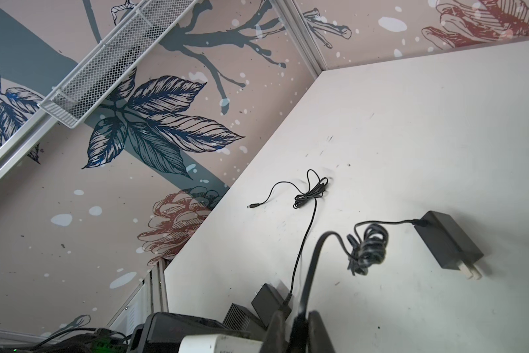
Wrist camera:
Would the black adapter at (449, 240) need a longer hook than the black plug at (296, 342) to pull it in to the camera? Answer in JSON.
=> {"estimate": "yes"}
Which side of the black plug at (296, 342) is the midpoint between the black plug at (296, 342) and the black adapter at (449, 240), right or left? Answer in JSON.
=> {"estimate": "right"}
Consider two statements: the black plug at (296, 342) is to the right of the black adapter at (449, 240), and the black plug at (296, 342) is to the left of the black adapter at (449, 240). Which statement holds, the first claim or the second claim? Answer in JSON.
=> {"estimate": "the second claim"}
